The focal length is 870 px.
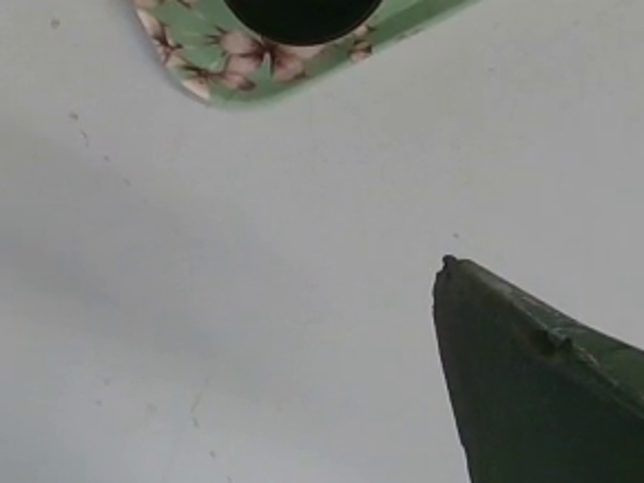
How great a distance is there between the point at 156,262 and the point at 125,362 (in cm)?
5.7

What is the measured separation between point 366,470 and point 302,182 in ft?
0.484

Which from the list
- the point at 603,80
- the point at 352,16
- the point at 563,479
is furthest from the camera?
the point at 603,80

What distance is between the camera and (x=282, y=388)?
0.439 meters

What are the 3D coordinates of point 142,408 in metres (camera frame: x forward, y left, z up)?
(0.450, 0.094, -0.087)

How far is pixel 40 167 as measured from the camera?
0.424m

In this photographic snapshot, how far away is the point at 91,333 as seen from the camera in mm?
443

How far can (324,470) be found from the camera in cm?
44.7

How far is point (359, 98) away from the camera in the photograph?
0.401 m

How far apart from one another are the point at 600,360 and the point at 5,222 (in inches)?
15.14

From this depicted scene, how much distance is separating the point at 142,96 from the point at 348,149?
10.3cm

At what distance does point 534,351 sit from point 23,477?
0.421 m

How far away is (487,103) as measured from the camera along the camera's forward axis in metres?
0.396

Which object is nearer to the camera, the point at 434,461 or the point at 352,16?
the point at 352,16

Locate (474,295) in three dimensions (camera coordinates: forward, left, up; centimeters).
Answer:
(13.2, -2.2, -0.8)

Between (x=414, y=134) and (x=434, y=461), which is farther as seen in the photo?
(x=434, y=461)

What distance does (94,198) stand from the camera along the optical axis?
42.5 cm

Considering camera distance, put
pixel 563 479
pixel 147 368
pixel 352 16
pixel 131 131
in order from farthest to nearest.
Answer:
1. pixel 147 368
2. pixel 131 131
3. pixel 352 16
4. pixel 563 479

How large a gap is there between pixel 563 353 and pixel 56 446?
1.335 ft

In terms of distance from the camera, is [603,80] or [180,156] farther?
[180,156]

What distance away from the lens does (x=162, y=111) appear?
412mm

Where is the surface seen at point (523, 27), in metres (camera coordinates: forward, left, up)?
(0.387, -0.087, 0.094)

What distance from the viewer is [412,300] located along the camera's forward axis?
1.382ft
